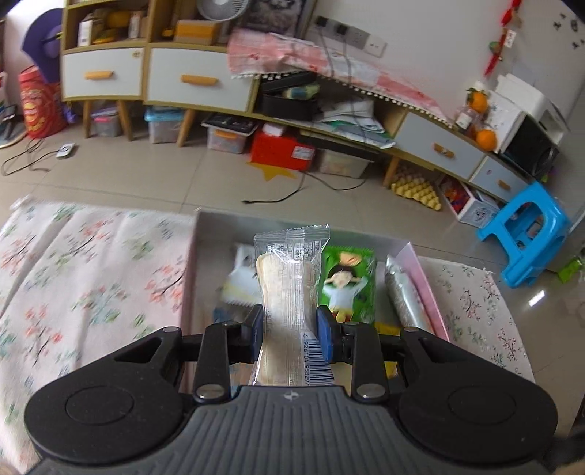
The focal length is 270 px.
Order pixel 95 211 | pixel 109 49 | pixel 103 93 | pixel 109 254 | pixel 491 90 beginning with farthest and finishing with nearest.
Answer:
pixel 491 90 > pixel 103 93 > pixel 109 49 > pixel 95 211 > pixel 109 254

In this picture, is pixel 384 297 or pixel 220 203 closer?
pixel 384 297

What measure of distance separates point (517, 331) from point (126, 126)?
1.298 meters

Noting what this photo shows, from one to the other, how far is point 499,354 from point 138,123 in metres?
1.281

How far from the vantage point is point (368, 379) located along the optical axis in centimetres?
6.4

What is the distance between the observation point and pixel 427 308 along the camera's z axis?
0.268 m

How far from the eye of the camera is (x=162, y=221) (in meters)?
0.274

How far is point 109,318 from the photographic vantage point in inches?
7.58

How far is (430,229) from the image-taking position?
1.055m

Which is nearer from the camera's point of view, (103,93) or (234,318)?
(234,318)

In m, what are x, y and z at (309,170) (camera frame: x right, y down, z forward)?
(0.076, -0.306, 1.041)

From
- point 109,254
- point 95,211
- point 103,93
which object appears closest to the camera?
point 109,254

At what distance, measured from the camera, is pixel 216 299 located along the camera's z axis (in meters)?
0.216

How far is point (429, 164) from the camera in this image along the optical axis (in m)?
1.001

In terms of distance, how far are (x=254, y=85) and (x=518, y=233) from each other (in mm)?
1581

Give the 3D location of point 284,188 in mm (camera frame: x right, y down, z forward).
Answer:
(-19, -209, 931)

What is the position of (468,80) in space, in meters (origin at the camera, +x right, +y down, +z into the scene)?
(0.859, -0.814, 0.912)

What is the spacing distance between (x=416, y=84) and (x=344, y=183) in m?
0.606

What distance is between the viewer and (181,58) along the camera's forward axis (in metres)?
0.652

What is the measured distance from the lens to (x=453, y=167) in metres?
1.007

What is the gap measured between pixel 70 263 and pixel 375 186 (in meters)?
1.122

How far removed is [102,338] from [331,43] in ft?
3.758

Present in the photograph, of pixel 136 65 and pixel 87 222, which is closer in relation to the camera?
pixel 87 222
